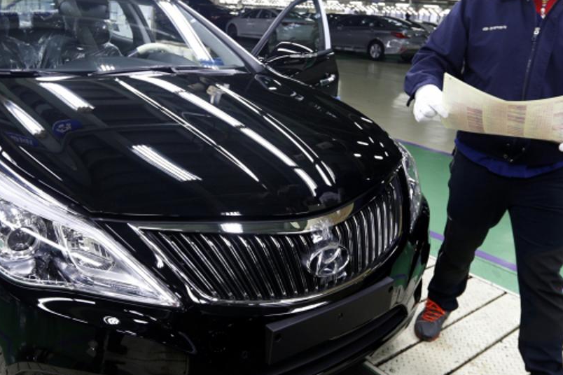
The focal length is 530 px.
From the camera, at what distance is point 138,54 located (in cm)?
218

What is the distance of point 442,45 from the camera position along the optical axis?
1757 millimetres

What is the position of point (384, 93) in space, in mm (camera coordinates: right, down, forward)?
(1598, -1489, 8479)

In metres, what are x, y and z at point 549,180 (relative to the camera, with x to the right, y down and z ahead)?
(0.79, -0.02, 1.68)

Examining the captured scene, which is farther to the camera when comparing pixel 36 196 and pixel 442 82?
pixel 442 82

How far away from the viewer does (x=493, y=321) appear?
7.64 ft

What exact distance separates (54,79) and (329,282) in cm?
116

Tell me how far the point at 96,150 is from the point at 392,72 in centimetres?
1095

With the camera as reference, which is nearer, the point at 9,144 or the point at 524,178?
the point at 9,144

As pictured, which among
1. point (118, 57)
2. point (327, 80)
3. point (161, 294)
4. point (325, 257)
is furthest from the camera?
point (327, 80)

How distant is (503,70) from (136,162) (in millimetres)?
1117

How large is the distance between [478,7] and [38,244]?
1451 mm

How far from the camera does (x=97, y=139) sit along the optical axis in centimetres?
135

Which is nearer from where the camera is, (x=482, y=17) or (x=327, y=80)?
(x=482, y=17)

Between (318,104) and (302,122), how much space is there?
0.28 m

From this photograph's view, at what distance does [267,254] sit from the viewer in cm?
122

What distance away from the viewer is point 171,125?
152 cm

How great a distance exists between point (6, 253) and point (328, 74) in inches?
92.4

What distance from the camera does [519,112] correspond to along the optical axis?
4.88ft

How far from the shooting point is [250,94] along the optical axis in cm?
194

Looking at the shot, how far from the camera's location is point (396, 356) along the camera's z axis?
6.68 feet

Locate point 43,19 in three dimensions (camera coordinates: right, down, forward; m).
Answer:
(-1.03, -0.73, 2.14)

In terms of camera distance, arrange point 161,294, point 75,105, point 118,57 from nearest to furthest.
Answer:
point 161,294 < point 75,105 < point 118,57
